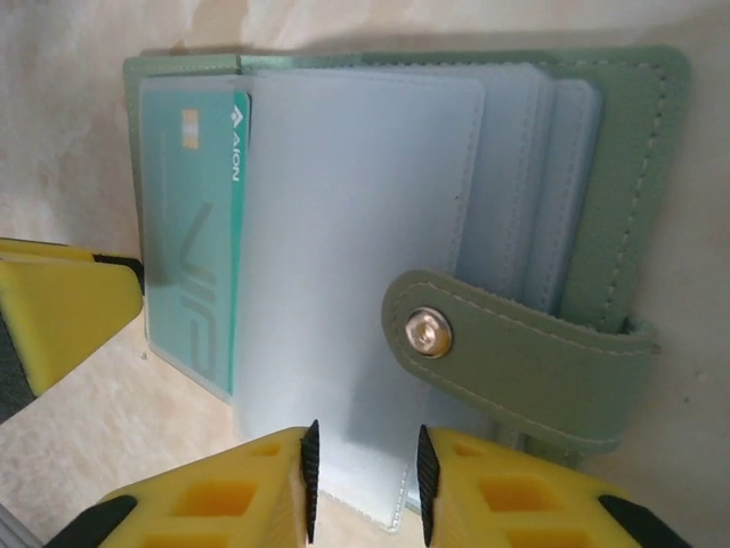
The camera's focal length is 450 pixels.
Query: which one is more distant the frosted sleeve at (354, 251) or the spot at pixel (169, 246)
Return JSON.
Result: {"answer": "spot at pixel (169, 246)"}
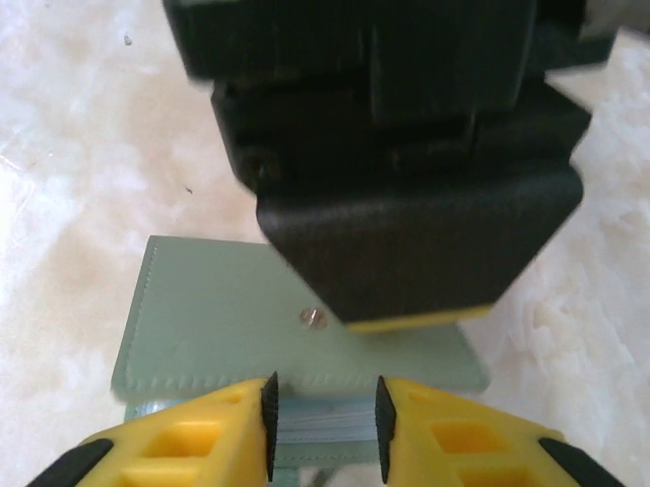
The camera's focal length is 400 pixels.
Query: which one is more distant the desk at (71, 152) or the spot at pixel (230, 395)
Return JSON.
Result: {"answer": "desk at (71, 152)"}
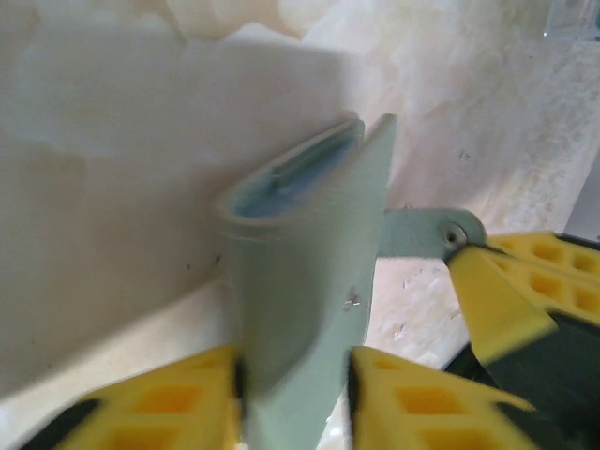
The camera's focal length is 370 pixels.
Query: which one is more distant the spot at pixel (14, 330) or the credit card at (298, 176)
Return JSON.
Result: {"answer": "credit card at (298, 176)"}
